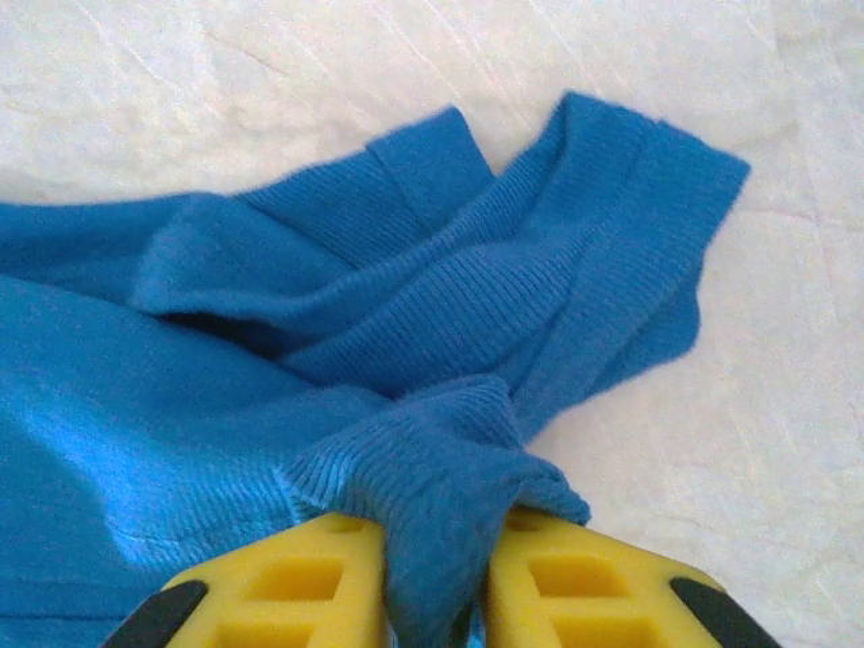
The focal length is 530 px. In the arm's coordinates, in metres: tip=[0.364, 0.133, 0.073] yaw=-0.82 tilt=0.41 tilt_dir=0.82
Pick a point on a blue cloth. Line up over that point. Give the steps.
Blue cloth: pixel (348, 336)
Going straight down, the gripper lands at: (434, 525)
Error right in the picture: about -0.019 m
Error up in the picture: about 0.032 m
Picture right, in the arm's axes = (cos(yaw), sin(yaw)) = (cos(-0.82), sin(-0.82)) = (0.682, -0.731)
Picture up, in the arm's axes = (-sin(yaw), cos(yaw)) = (0.731, 0.682)
Move = error right * picture right + error up * picture up = -0.019 * (0.682, -0.731) + 0.032 * (0.731, 0.682) = (0.010, 0.036) m
New position = tip + move = (0.364, 0.133) + (0.010, 0.036) = (0.374, 0.169) m
Length of the move = sqrt(0.010^2 + 0.036^2) = 0.037 m
Lined up before moving (within 0.02 m)? 0.037 >= 0.02, so no
